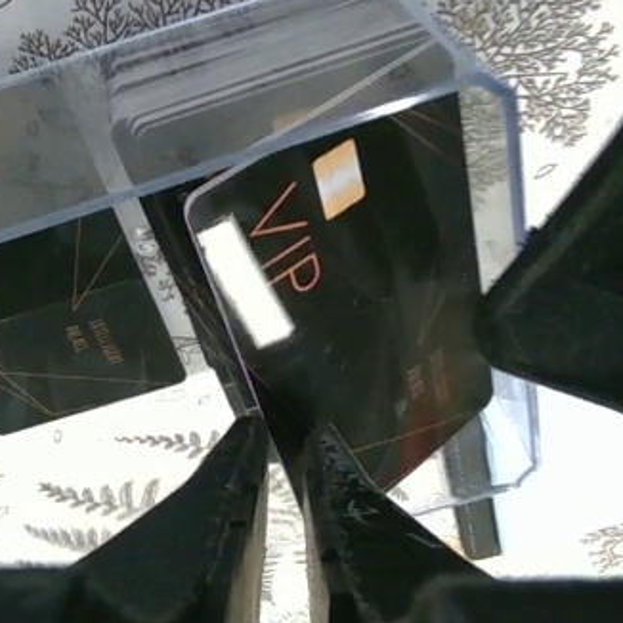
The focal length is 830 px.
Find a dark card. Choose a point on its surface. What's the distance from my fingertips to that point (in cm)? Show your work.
Where the fingertips would meet: at (284, 431), depth ≈ 14.9 cm
Dark card: at (344, 213), depth ≈ 13.5 cm
Ahead = object depth - fingertip depth = 13.5 - 14.9 = -1.4 cm
Right of the fingertips ≈ 1.0 cm
Down from the fingertips ≈ -3.8 cm
Straight-line distance = sqrt(ahead^2 + right^2 + down^2) = sqrt((-1.4)^2 + 1.0^2 + (-3.8)^2) = 4.2 cm
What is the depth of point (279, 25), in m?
0.154
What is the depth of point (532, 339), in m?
0.136
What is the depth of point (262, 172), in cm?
12.8
